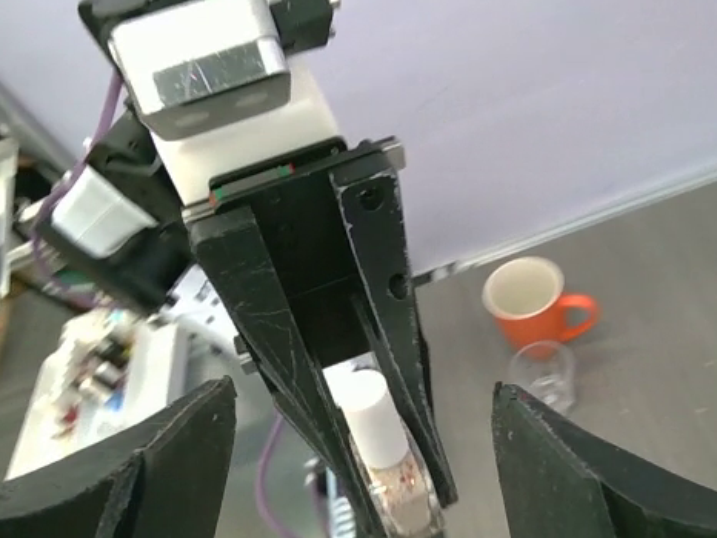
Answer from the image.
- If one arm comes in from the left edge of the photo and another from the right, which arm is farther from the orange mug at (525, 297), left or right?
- left
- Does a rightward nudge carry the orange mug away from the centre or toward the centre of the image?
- away from the centre
